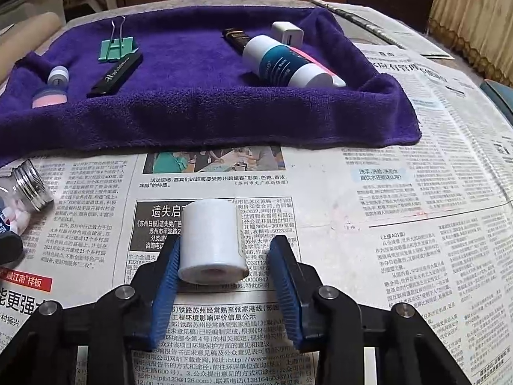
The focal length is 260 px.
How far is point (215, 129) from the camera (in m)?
0.161
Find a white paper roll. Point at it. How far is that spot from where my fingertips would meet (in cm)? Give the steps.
Where the fingertips would meet: at (228, 248), depth ≈ 12.9 cm
White paper roll: at (214, 243), depth ≈ 10.0 cm
Ahead = object depth − fingertip depth = 10.0 − 12.9 = -2.9 cm
Right of the fingertips ≈ -0.6 cm
Down from the fingertips ≈ -1.0 cm
Total distance = √(ahead² + right² + down²) = √((-2.9)² + (-0.6)² + (-1.0)²) = 3.1 cm
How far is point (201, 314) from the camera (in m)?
0.107
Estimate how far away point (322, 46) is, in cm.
25.5
